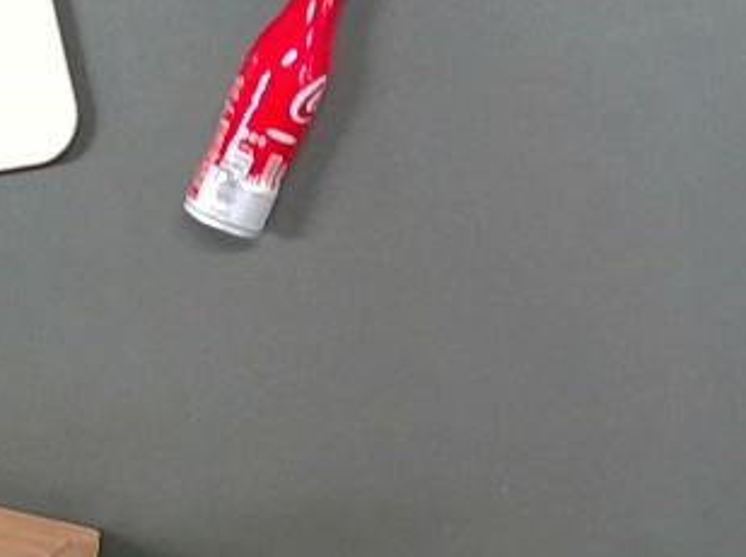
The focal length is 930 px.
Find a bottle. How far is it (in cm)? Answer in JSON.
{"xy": [283, 78], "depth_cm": 56.3}
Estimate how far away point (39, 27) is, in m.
0.602
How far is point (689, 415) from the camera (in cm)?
63.8
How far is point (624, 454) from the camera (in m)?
0.644
